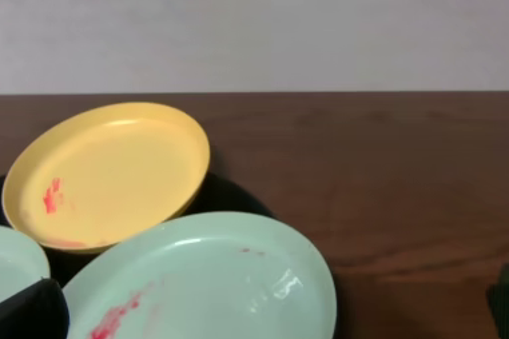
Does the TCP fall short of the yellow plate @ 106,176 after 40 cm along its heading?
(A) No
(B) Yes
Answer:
A
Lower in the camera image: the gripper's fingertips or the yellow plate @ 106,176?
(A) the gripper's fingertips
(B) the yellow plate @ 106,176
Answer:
A
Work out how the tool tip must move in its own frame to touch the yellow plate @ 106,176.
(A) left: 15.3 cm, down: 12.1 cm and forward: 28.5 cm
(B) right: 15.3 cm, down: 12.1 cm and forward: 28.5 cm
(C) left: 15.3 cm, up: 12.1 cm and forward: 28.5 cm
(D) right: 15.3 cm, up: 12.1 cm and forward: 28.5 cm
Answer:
A
